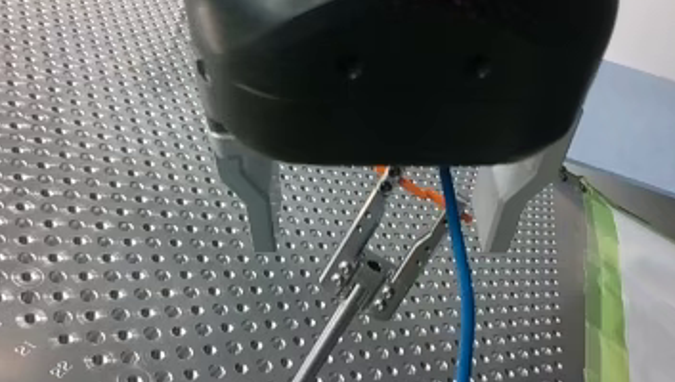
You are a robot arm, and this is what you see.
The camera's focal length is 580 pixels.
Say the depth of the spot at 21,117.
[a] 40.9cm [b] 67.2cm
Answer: [a] 40.9cm
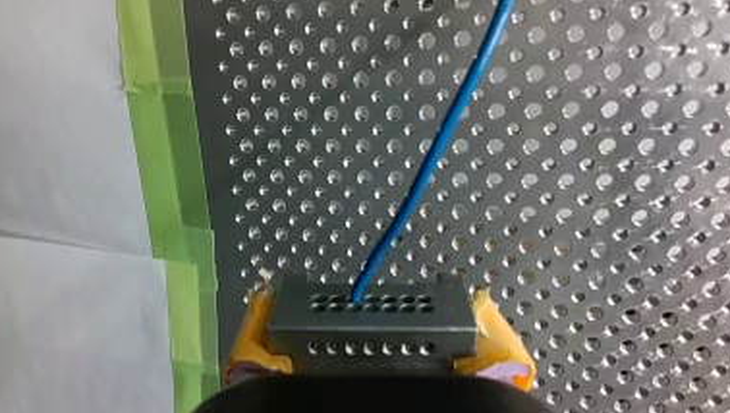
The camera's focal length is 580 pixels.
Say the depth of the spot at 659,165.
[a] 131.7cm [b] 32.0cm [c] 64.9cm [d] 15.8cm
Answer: [b] 32.0cm
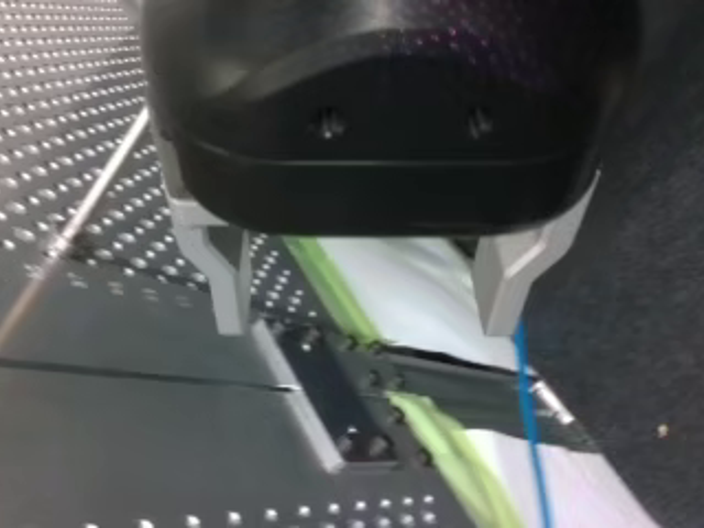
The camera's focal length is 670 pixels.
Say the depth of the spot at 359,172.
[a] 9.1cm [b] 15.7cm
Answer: [a] 9.1cm
